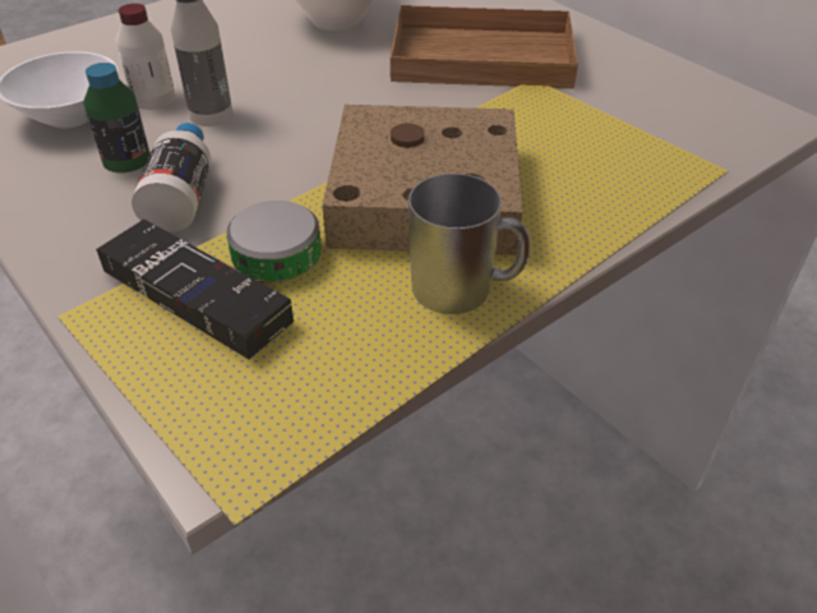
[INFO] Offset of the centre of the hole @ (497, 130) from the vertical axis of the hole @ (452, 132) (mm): 47
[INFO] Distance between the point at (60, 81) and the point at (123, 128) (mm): 197
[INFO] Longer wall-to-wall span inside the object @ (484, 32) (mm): 226
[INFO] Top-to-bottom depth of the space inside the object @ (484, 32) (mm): 31
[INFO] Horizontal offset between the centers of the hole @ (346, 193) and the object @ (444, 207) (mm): 120
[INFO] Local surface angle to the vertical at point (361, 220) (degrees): 0
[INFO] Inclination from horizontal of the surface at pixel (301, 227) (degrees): 0
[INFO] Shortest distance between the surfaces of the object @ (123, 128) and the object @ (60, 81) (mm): 34
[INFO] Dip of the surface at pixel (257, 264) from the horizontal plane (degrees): 89
